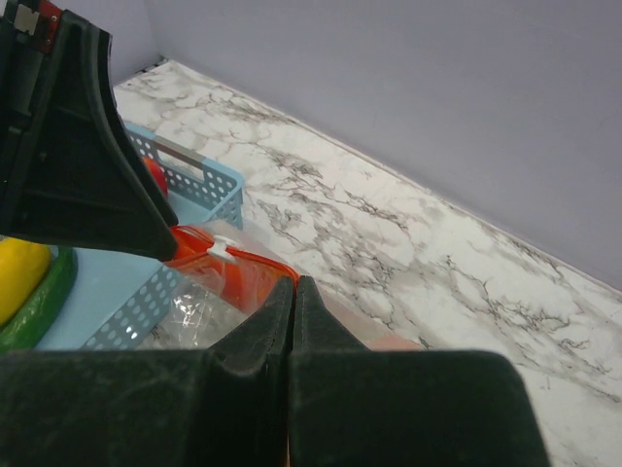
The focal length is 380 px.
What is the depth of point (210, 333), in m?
0.405
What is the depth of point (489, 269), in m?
0.466
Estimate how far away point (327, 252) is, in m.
0.476
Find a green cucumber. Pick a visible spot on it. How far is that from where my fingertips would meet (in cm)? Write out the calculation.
Where the fingertips would meet: at (297, 286), depth ≈ 14.9 cm
Green cucumber: at (22, 333), depth ≈ 37.1 cm
Forward = object depth - fingertip depth = 37.1 - 14.9 = 22.2 cm
Right of the fingertips ≈ -28.0 cm
Down from the fingertips ≈ 7.6 cm
Total distance = √(forward² + right² + down²) = √(22.2² + (-28.0)² + 7.6²) = 36.5 cm
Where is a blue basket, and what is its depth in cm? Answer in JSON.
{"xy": [120, 325], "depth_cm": 34.2}
